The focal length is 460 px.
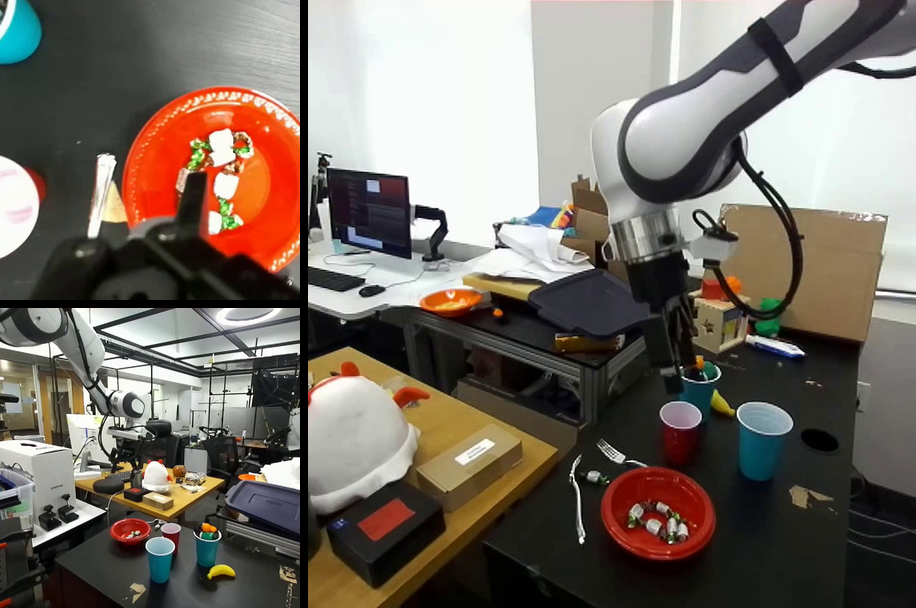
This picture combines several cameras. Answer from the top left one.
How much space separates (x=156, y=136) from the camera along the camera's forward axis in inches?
15.81

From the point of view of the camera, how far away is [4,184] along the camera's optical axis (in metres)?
0.449

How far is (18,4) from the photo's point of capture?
36.3 centimetres

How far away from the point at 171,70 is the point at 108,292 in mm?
358

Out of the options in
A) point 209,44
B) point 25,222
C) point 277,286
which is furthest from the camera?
point 209,44

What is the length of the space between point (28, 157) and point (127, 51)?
5.33 inches

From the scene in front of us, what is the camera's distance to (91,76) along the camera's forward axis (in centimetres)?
45.3

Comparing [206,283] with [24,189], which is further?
[24,189]

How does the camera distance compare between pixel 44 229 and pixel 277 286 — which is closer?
pixel 277 286

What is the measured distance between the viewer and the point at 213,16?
0.443 metres

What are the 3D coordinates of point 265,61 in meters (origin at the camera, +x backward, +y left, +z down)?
(-0.440, -0.113, -0.088)

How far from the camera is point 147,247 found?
115 millimetres

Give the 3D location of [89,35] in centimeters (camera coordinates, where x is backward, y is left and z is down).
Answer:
(-45.2, 5.5, -10.9)

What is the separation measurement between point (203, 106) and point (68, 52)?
0.143m

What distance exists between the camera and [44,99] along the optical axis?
1.499 ft

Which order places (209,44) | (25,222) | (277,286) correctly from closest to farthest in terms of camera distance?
1. (277,286)
2. (25,222)
3. (209,44)

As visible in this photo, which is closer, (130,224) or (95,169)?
(130,224)

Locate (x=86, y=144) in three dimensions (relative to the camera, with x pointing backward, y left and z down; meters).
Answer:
(-0.455, 0.058, -0.006)

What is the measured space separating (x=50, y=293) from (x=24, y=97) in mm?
379

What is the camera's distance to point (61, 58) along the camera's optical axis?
0.455 m

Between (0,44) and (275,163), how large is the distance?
25.2cm

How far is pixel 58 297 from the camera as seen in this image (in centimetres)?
9.9

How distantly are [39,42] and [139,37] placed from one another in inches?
3.59
